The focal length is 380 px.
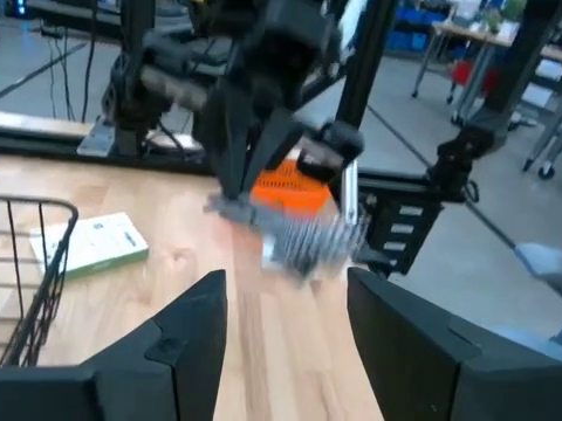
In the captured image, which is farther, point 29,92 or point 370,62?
point 29,92

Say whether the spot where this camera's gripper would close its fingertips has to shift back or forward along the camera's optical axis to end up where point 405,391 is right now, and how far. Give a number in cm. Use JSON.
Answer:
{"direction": "back", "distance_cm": 3.4}

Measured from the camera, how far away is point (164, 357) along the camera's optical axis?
2.32 inches

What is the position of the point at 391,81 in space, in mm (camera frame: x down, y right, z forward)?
(-1736, 1470, 5232)

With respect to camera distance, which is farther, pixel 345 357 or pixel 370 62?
pixel 370 62

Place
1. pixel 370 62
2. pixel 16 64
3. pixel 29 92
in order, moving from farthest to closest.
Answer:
pixel 16 64 > pixel 29 92 > pixel 370 62

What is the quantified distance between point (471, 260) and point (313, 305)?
1950 mm

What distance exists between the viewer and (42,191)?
513 millimetres

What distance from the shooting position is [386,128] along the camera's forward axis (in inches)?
147.39

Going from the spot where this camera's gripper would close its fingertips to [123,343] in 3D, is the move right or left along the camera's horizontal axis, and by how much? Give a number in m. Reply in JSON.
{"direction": "left", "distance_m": 0.028}

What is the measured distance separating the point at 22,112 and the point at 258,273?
290.7 cm

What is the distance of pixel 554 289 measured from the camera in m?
2.039

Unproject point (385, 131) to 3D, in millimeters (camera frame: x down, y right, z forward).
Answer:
(-736, 967, 3635)

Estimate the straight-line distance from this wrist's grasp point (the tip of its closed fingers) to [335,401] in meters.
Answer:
0.281

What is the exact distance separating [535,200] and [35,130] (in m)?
3.341

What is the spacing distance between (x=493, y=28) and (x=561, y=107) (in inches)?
39.94

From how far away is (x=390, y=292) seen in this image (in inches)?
3.49

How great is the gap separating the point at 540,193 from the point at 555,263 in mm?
2915

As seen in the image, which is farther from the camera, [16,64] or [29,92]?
[16,64]

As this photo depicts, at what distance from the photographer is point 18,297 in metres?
0.355

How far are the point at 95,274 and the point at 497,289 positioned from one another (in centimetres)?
200.7

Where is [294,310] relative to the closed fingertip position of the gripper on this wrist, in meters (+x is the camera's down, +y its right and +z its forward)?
(0.092, 0.013, 0.318)

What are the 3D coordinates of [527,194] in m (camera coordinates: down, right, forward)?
(-0.121, 1.906, 3.097)

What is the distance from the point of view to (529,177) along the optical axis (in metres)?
3.456

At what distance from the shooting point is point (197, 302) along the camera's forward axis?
3.20 inches

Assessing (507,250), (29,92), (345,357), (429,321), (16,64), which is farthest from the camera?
(16,64)

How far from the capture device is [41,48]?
4069 mm
